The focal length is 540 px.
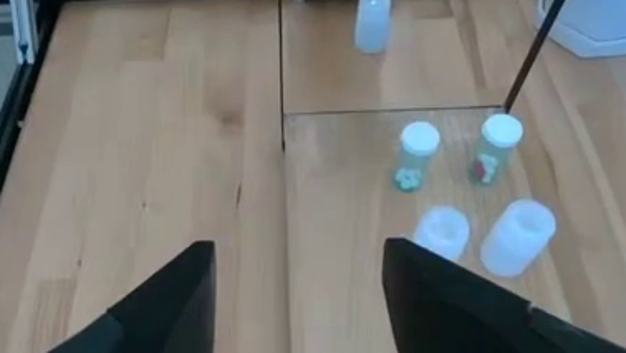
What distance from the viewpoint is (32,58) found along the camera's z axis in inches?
23.07

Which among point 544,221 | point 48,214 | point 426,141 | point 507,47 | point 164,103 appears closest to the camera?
point 544,221

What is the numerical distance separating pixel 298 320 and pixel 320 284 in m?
0.03

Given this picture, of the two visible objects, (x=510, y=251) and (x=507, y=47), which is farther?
(x=507, y=47)

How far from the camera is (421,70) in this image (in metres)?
0.59

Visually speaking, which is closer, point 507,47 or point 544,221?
point 544,221

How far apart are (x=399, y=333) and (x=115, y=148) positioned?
474 millimetres

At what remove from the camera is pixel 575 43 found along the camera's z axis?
59.2cm

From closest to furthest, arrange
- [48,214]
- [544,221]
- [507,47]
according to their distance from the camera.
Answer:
[544,221] → [48,214] → [507,47]

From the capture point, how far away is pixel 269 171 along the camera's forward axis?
51.0cm

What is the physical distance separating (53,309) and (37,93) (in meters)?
0.26

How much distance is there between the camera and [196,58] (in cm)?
59.3

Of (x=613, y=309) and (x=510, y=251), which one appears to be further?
(x=613, y=309)

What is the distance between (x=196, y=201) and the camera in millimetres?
491

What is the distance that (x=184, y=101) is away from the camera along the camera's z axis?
21.99 inches

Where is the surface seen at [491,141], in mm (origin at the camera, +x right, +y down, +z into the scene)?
(129, -26, 409)

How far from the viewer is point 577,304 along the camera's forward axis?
1.468 ft

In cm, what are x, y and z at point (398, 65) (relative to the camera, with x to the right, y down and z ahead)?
(9.0, -12.0, 59.0)

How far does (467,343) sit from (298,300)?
326 mm

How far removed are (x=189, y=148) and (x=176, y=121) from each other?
3.9 centimetres

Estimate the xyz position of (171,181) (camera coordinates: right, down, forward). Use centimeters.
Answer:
(-13.6, 0.5, 50.3)

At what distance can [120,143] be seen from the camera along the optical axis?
0.53 meters

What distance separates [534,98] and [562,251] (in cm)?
17.0
